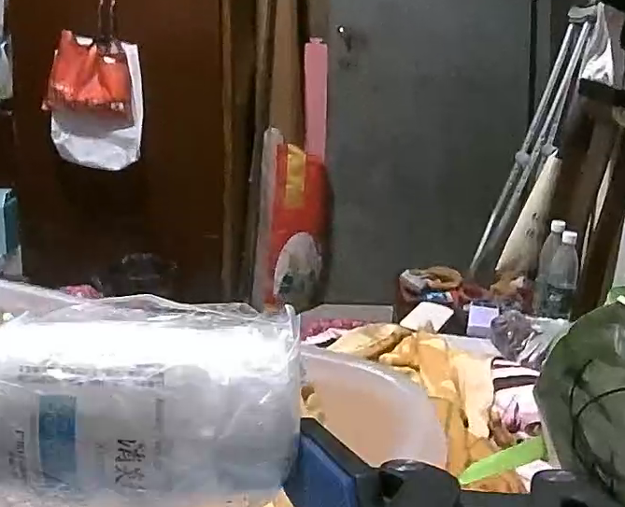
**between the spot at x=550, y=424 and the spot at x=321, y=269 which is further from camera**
the spot at x=321, y=269

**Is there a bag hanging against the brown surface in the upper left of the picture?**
Yes, there is.

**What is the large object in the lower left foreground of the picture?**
It is a white roll-shaped package wrapped in clear plastic.

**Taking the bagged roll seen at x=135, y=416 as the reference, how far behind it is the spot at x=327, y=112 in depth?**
2.46 m

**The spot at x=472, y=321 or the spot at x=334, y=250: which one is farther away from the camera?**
the spot at x=334, y=250

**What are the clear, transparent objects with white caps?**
They are plastic bottles.

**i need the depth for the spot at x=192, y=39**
2.23 m

